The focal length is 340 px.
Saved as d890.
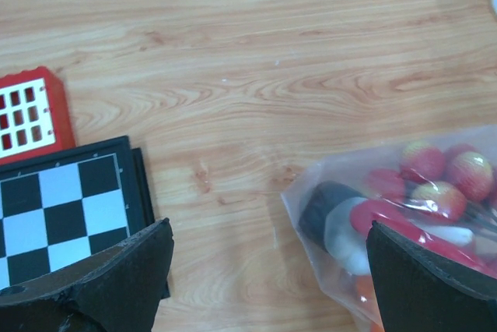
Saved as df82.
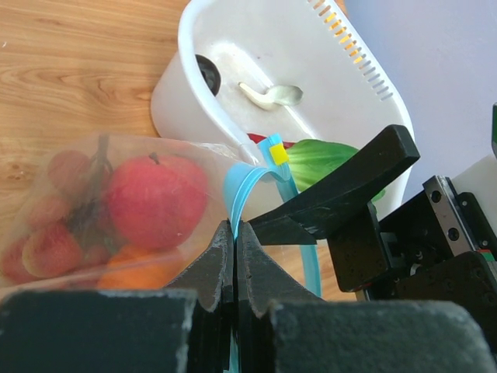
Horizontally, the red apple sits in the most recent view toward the left.
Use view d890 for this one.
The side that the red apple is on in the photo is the right.
